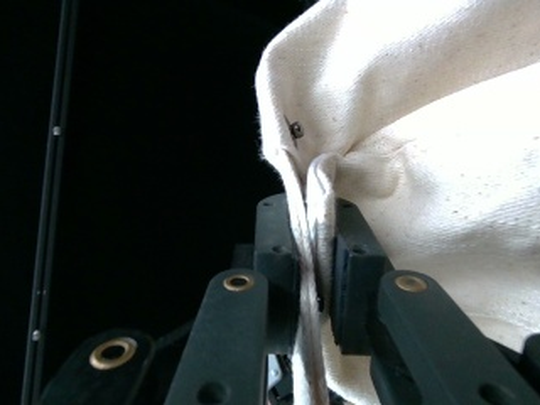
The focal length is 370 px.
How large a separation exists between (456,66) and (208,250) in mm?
1132

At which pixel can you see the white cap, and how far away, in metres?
(488, 169), 0.111 metres

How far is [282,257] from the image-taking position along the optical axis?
3.11 inches

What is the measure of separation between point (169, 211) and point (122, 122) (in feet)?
0.989

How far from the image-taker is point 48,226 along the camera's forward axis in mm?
1010

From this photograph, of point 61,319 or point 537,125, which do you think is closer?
point 537,125

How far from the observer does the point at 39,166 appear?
39.68 inches

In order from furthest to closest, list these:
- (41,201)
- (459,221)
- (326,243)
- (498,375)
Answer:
(41,201), (459,221), (326,243), (498,375)

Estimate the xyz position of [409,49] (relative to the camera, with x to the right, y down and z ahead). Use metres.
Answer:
(0.046, -0.051, 0.120)

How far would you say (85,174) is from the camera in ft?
3.442

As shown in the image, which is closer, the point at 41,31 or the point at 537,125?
the point at 537,125

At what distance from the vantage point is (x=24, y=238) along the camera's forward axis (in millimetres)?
990

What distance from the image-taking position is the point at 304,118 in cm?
12.2

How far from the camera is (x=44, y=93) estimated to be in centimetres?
101.6

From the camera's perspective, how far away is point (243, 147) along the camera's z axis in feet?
4.160

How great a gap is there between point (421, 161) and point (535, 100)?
36 millimetres

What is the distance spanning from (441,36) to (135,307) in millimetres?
1149

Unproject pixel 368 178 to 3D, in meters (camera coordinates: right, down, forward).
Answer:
(0.035, -0.009, 0.130)
